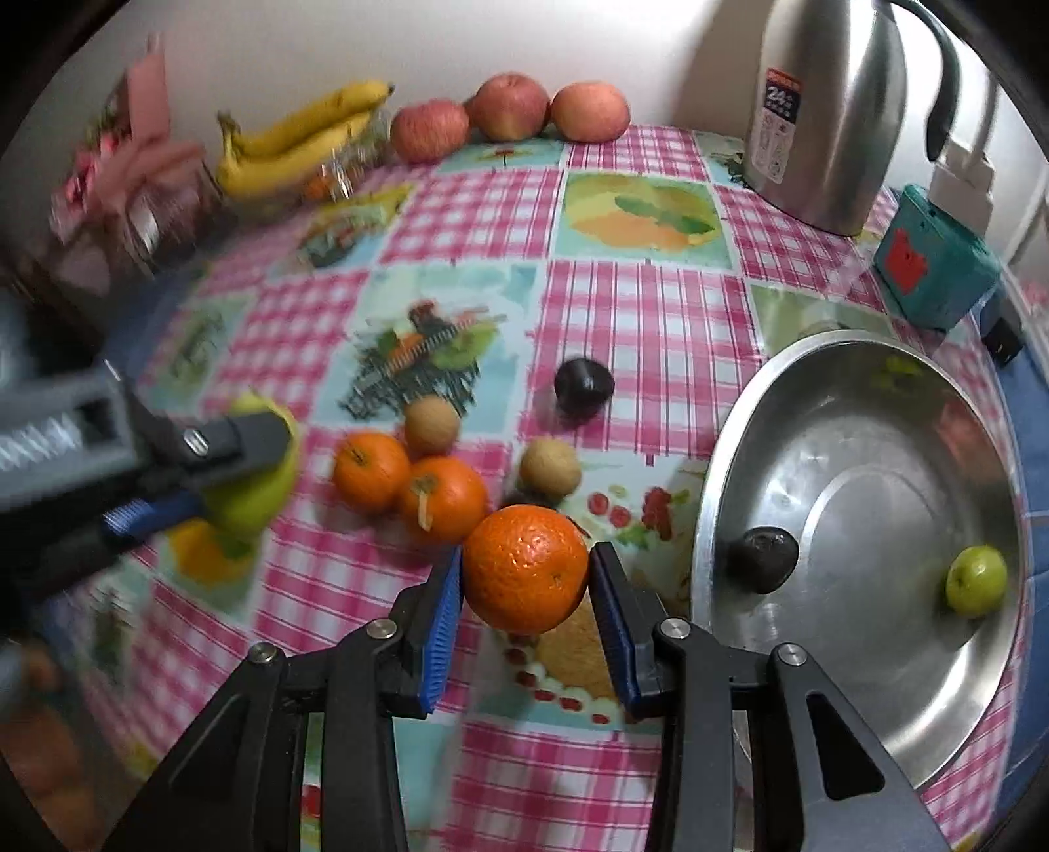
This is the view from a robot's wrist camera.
Measured across, the dark plum at (584,386) comes to 2.8 cm.
In the depth comparison of the dark fruit at (764,559) and the orange at (525,569), the closer one is the orange.
From where the picture was taken, the dark plum at (584,386) is about 16.8 cm away.
The photo places the steel basin at (722,459) at a depth of 13.4 cm.
